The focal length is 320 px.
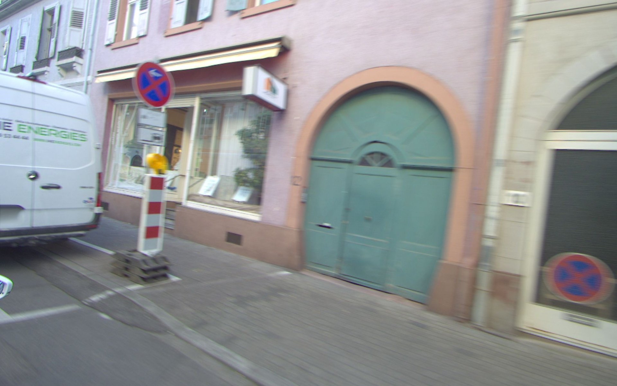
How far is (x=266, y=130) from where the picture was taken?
6839 mm

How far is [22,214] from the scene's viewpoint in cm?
444

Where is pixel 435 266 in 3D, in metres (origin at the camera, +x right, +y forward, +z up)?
(1.90, 4.78, -0.94)

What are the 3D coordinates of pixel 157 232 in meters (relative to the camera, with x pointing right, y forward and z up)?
(-2.15, 4.48, -0.41)

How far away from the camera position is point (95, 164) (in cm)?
521

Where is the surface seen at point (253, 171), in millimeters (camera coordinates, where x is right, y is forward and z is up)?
(-1265, 7138, 653)

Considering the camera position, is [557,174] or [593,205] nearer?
[557,174]

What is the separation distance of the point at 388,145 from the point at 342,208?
1307 millimetres

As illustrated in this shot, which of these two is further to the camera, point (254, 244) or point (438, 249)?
point (254, 244)

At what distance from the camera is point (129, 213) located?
8637mm

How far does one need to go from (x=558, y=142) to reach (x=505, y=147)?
0.70 meters

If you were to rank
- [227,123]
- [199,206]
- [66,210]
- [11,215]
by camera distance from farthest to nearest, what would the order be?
[227,123] → [199,206] → [66,210] → [11,215]

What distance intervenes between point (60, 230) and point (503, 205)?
251 inches

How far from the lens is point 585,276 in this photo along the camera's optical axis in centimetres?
392

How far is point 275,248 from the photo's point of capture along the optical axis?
19.8 ft

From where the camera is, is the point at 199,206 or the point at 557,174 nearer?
the point at 557,174

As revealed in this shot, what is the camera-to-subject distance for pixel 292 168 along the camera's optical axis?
5977mm

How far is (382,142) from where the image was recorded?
5.34 m

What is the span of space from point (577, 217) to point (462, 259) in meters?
11.4

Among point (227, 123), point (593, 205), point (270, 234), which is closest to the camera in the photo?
point (270, 234)

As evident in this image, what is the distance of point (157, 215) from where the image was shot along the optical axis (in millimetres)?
4433

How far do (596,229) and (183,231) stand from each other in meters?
14.6

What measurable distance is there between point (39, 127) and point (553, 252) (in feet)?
23.8
